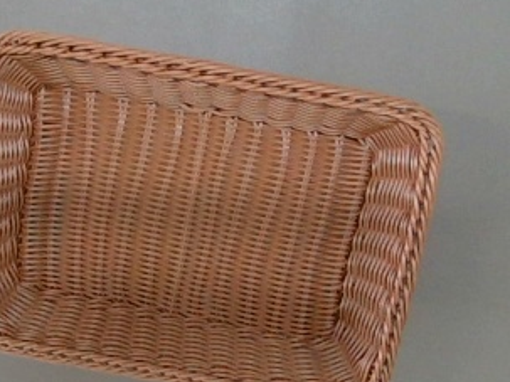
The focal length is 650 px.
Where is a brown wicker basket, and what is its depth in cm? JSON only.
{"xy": [191, 222], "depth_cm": 53.7}
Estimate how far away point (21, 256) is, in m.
0.549
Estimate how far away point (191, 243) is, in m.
0.541
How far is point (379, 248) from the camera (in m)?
0.506
